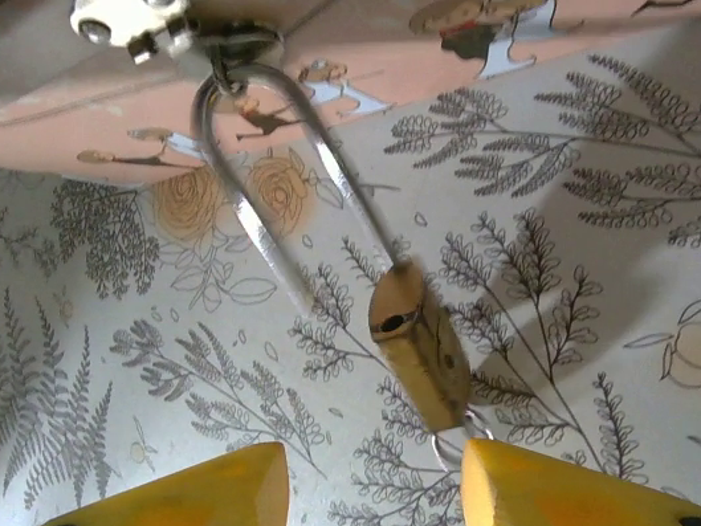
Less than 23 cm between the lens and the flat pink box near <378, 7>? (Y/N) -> Y.
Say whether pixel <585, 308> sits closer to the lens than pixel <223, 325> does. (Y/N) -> Y.
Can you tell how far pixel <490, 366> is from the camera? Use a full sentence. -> Pixel <490, 366> sits 12.5 cm from the camera.
